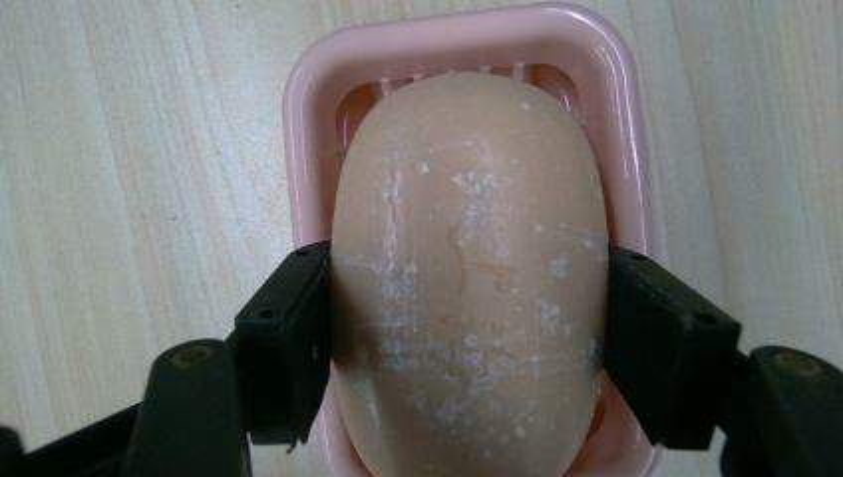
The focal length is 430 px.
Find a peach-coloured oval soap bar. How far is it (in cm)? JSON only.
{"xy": [470, 253], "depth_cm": 7.3}
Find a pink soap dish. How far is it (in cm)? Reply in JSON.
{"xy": [545, 44], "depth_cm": 10.2}
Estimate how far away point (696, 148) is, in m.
0.13
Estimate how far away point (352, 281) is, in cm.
7.9
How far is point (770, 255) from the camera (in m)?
0.13
